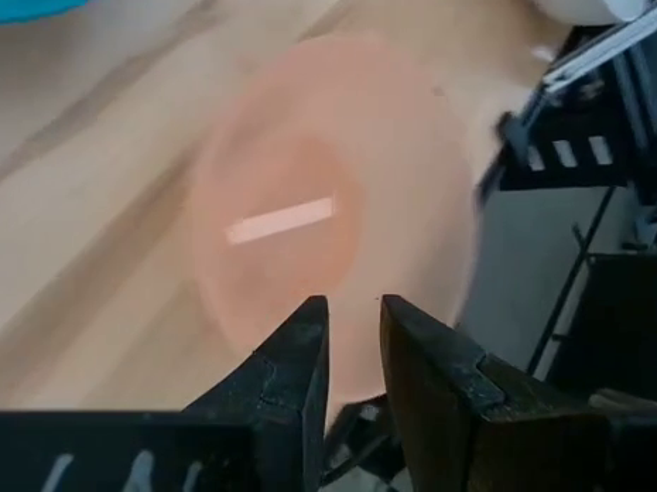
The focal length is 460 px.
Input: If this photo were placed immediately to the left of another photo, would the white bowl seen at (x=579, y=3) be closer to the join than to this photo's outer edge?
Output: Yes
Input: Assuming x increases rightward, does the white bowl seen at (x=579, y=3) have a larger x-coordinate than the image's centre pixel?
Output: Yes
